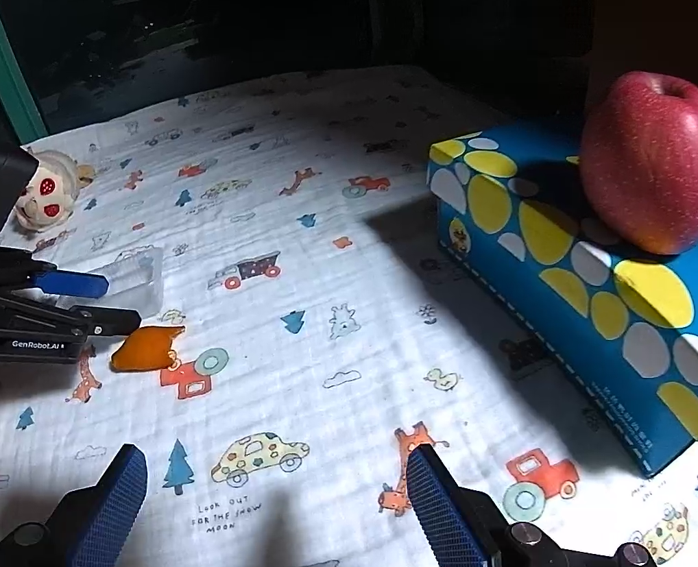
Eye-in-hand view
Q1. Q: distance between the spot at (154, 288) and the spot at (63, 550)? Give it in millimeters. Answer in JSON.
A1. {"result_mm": 271}

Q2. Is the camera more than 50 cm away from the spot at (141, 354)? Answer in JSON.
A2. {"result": false}

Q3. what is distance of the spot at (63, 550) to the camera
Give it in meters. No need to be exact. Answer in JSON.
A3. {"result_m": 0.05}

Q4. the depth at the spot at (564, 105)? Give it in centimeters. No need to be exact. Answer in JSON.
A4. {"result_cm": 46}

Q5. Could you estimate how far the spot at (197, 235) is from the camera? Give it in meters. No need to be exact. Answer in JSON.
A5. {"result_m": 0.34}

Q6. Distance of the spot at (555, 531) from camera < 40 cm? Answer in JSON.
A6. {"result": true}

